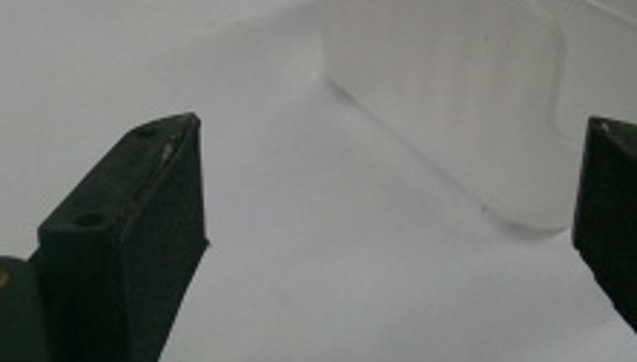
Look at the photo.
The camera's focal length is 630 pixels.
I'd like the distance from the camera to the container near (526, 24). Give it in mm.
Depth: 165 millimetres.

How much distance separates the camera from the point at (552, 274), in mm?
Looks like 212 millimetres.

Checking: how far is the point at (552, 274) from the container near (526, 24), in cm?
Close to 9.0 centimetres.

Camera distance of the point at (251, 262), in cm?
Its depth is about 21.1 centimetres.

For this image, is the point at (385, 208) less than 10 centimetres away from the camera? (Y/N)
N

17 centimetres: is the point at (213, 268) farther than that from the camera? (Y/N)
Y

